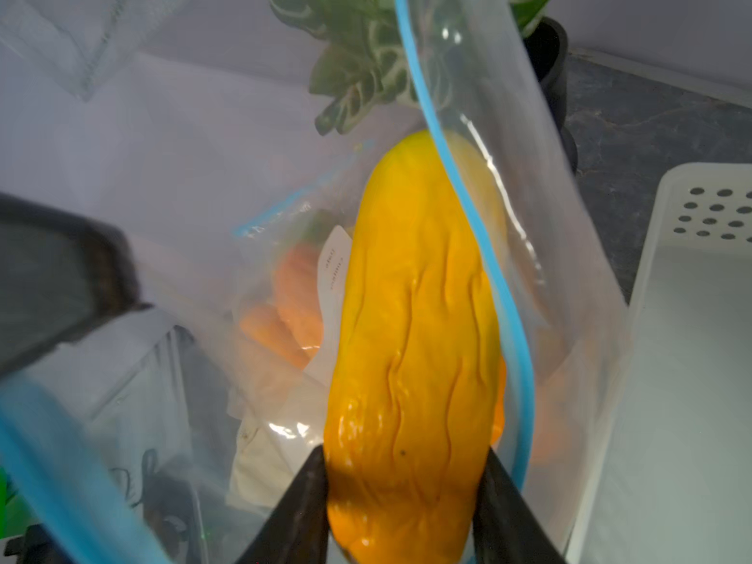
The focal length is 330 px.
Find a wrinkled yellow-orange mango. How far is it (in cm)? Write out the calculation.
Location: (416, 301)
Endpoints: (339, 346), (504, 370)
Size in pixels = sqrt((504 - 339)^2 + (370 - 346)^2) = 167 px
Real size ≈ 4.5 cm
Depth = focal length * real size / size in pixels = 330 * 4.5 / 167 = 8.9 cm
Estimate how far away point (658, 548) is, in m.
0.214
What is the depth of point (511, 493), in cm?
7.4
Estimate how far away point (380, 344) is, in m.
0.085
